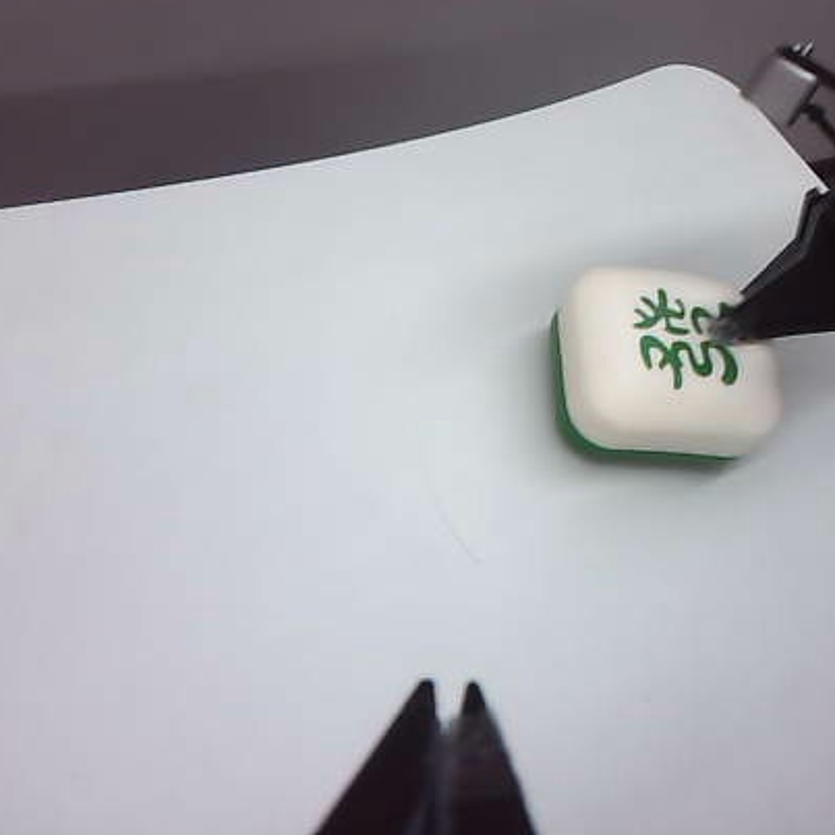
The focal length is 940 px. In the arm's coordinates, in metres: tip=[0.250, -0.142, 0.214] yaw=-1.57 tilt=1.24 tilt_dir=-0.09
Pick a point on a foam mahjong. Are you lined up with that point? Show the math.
Foam mahjong: at (664, 365)
Spot straight below the gripper: below the picture
Error right in the picture ≈ 0.124 m
Error up in the picture ≈ 0.242 m
Picture right, in the arm's axes = (cos(yaw), sin(yaw)) = (cos(-1.57), sin(-1.57)) = (0.001, -1.000)
Picture up, in the arm's axes = (-sin(yaw), cos(yaw)) = (1.000, 0.001)
Move = error right * picture right + error up * picture up = 0.124 * (0.001, -1.000) + 0.242 * (1.000, 0.001) = (0.242, -0.124) m
Goal = tip + move = (0.250, -0.142) + (0.242, -0.124) = (0.492, -0.266) m
Distance to move = sqrt(0.242^2 + (-0.124)^2) = 0.272 m
Lined up (within 0.02 m)? 0.272 >= 0.02, so no
